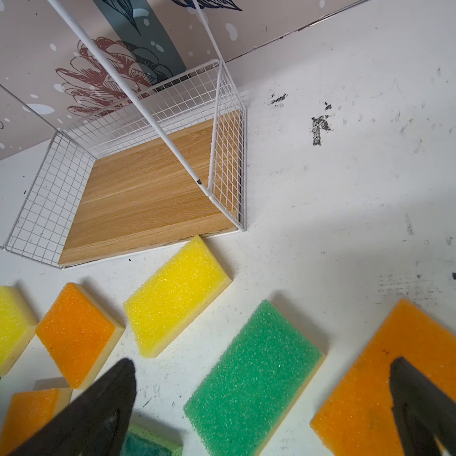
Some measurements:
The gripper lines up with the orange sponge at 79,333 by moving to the left.
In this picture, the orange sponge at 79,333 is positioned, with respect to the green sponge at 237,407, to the left.
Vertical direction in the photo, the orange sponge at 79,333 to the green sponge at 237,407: down.
